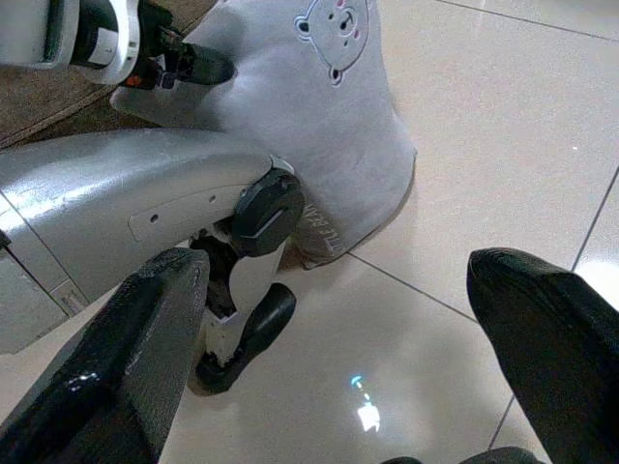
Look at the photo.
Prompt: Now find how far the spot at column 246, row 154 is from the spot at column 138, row 282. (Unit: m) A rough figure will do. Leave out the unit.
Response: 0.24

Prompt: what depth is the pillow at column 330, row 125 at
(Unit: m) A rough figure will do. Leave out the unit.
Response: 0.39

